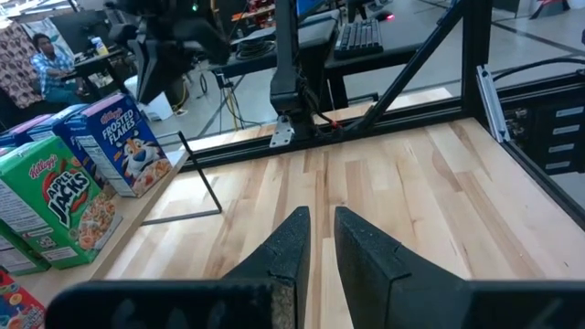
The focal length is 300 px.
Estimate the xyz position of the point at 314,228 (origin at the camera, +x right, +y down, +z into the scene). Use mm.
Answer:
(32, 97, 472)

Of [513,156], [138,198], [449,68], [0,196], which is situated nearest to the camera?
[0,196]

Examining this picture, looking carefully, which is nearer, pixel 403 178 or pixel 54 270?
pixel 54 270

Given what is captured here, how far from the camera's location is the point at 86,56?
12.546 ft

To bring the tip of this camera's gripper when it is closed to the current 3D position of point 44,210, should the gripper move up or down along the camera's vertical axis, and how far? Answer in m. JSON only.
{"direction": "down", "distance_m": 0.022}

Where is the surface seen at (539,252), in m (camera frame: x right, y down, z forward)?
(0.285, 0.100, 0.341)

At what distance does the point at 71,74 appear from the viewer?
12.298 ft

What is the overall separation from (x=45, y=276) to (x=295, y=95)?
47.7 centimetres

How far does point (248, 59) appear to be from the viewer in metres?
1.03

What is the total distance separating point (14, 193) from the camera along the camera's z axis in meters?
0.26

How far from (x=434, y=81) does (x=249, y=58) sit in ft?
7.16

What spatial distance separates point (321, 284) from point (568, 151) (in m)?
0.61

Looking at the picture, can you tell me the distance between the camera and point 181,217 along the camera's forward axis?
1.958 feet

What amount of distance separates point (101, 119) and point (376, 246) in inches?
15.26

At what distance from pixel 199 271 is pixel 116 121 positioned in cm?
25.2

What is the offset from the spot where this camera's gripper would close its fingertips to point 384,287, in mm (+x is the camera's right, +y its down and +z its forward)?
(8, 6, -49)

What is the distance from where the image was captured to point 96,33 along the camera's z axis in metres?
3.84

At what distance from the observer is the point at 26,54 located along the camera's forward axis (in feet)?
14.26

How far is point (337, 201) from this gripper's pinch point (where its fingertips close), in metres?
0.41

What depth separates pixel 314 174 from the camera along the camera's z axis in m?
0.60

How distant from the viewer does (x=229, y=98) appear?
129.4 cm

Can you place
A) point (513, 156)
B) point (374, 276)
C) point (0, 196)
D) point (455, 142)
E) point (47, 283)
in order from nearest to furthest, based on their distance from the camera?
point (374, 276)
point (0, 196)
point (47, 283)
point (513, 156)
point (455, 142)

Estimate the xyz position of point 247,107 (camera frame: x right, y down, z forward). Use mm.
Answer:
(-574, -719, 3556)

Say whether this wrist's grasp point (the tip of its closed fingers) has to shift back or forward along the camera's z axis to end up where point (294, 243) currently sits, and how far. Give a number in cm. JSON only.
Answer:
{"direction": "back", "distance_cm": 3.4}

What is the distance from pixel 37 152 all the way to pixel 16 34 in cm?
559.4

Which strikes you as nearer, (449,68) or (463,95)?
(463,95)
